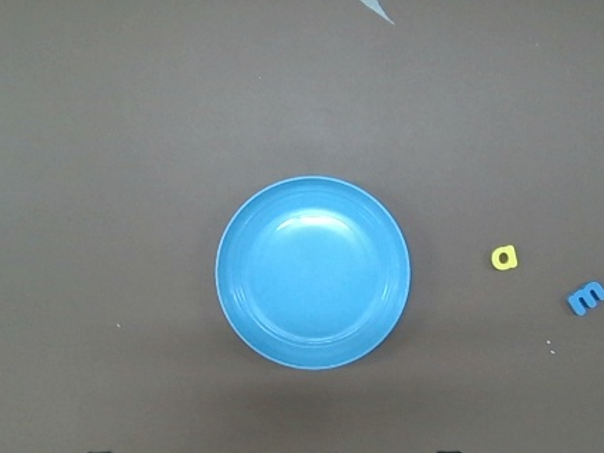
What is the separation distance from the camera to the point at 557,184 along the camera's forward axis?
0.560 metres

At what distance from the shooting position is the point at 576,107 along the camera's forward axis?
1.826 ft

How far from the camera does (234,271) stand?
22.21 inches

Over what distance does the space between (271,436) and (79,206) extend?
1.061 ft

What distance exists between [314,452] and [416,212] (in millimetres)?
282

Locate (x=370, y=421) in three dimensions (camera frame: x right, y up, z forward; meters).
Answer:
(0.074, -0.211, 0.575)

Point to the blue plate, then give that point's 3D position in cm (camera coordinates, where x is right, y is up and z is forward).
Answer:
(314, 275), at (1.3, -5.2, 56.8)

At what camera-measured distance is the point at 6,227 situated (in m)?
0.590

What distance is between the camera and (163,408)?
1.924 ft

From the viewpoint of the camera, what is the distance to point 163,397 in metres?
0.586

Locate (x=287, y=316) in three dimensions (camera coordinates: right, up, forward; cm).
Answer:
(-1.5, -9.5, 56.9)

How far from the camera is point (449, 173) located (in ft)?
1.854

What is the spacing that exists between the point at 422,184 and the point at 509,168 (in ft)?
0.298

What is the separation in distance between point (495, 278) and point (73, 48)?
504mm

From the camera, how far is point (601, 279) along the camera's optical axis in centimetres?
56.0

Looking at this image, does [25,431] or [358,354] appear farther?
[25,431]

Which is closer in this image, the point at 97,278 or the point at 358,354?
the point at 358,354
